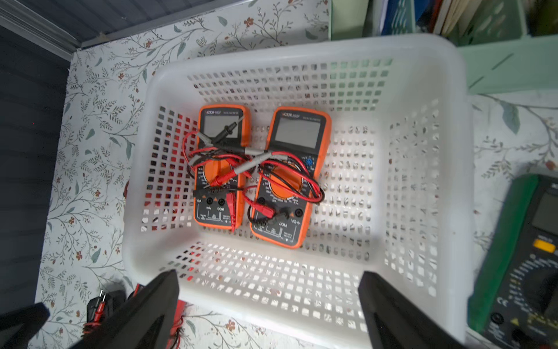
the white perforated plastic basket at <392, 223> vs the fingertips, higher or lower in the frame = higher
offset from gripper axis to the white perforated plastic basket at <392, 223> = 5.8 inches right, then 2.8 inches down
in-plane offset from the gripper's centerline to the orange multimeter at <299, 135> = 1.5 inches right, then 0.4 inches up
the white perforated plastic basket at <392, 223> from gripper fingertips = 8.1 inches
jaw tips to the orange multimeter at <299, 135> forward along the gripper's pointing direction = 7.7 inches
